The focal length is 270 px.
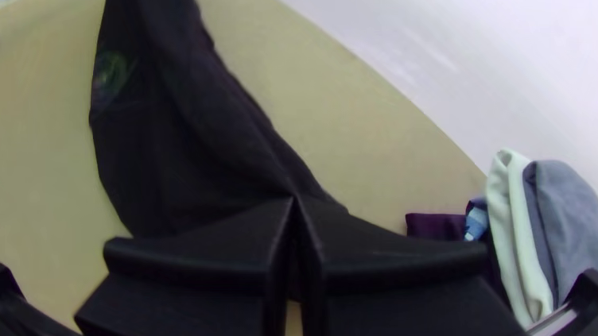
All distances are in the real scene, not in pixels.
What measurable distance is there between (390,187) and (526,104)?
34.2 centimetres

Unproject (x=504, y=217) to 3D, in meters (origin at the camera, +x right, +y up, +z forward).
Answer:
(0.173, -0.049, 0.182)

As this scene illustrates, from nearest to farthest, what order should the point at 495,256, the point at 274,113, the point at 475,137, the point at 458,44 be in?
the point at 495,256 < the point at 274,113 < the point at 458,44 < the point at 475,137

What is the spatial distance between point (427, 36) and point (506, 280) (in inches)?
18.00

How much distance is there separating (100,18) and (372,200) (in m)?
0.501

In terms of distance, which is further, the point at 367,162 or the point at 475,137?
the point at 475,137

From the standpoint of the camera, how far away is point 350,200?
0.277 metres

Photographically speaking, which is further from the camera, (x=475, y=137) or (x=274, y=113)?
(x=475, y=137)

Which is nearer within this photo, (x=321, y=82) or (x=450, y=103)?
(x=321, y=82)

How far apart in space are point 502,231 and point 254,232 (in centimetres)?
22.2

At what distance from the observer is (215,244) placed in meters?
0.050

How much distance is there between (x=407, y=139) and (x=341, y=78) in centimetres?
13.4

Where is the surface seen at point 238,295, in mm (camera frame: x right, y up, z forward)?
(-10, -21, 41)

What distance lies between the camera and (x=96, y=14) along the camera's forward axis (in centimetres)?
32.1

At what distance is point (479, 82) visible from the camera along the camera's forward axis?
1.359ft

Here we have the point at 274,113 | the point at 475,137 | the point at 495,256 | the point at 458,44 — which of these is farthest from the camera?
the point at 475,137

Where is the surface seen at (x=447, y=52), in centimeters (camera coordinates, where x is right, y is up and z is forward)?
(28.7, 21.1, 43.3)

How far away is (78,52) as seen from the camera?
0.267 metres

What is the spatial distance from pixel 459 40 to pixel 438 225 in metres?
0.364

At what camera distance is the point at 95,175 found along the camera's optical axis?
202mm

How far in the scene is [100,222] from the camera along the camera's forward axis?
0.185 m

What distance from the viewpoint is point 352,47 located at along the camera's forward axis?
578 mm

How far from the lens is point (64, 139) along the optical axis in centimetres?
20.5
